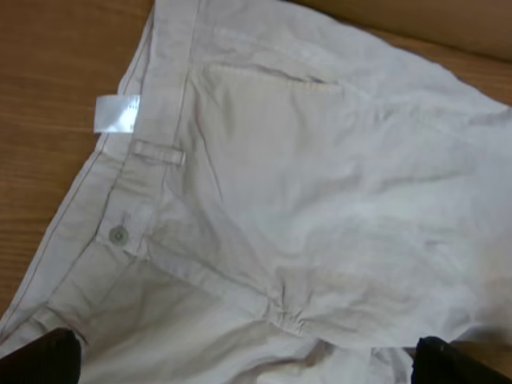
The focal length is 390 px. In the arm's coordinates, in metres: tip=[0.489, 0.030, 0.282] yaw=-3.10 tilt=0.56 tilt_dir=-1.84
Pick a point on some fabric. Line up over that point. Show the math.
Fabric: pixel (340, 200)
Spot straight below the gripper: (193, 269)
Gap right in the image ≈ 0.153 m
Gap up in the image ≈ 0.072 m
Image right, in the arm's axes = (cos(yaw), sin(yaw)) = (cos(-3.10), sin(-3.10)) = (-0.999, -0.042)
Image up, in the arm's axes = (-sin(yaw), cos(yaw)) = (0.042, -0.999)
Move = gap right × image right + gap up × image up = 0.153 × (-0.999, -0.042) + 0.072 × (0.042, -0.999) = (-0.150, -0.078) m
Target = tip + move = (0.489, 0.030) + (-0.150, -0.078) = (0.339, -0.048) m
Distance to move = √((-0.150)² + (-0.078)²) = 0.169 m
Lined up before moving (within 0.02 m)? 0.169 ≥ 0.02, so no
